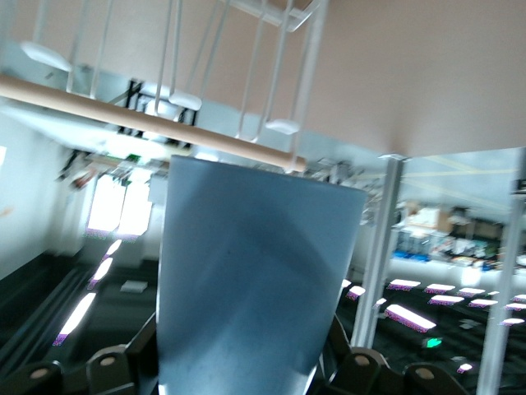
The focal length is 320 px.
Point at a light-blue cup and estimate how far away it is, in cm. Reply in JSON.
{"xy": [258, 243], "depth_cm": 9.8}
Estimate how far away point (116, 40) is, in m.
0.48
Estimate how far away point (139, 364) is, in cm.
11.9
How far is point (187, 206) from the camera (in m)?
0.10
